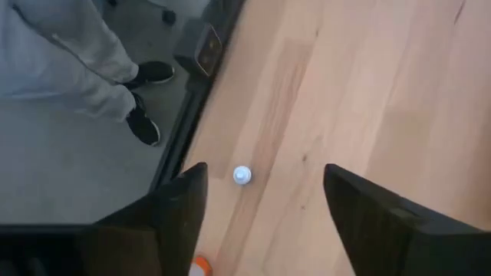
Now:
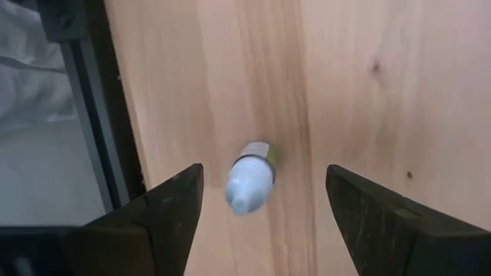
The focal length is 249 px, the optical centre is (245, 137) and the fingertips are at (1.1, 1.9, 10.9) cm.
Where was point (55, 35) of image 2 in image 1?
[189, 87]
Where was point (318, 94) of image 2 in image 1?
[279, 162]
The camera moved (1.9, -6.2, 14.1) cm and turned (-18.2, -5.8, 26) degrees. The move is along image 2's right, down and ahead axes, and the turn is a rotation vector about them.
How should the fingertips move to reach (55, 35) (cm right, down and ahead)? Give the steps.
In image 1: (189, 87)
Lens distortion: small
With the camera's turn undone = (189, 87) rotated by (18.2, 5.8, -26) degrees = (174, 29)
Shift in x = 174 - 55 = 119 px
Pixels from centre = 174 - 245 = -71 px
Depth = (focal length * move right - pixels from centre * move ahead) / shift = (249 * 1.9 - (-71) * 14.1) / 119 = (473.1 - (-1001.1)) / 119 = 1474.2 / 119 = 12.4 cm
Right of the camera = (x - centre x) * depth / focal length = (55 - 245) * 12.4 / 249 = -9.5 cm
Down from the camera = (y - centre y) * depth / focal length = (35 - 137) * 12.4 / 249 = -5.1 cm
From the fingertips = (right, down, depth) - fingertips = (-9.5, -5.1, 12.4) - (1.1, 1.9, 10.9) = (-10.6, -7.0, 1.5) cm
Is that point where the fingertips would close? no
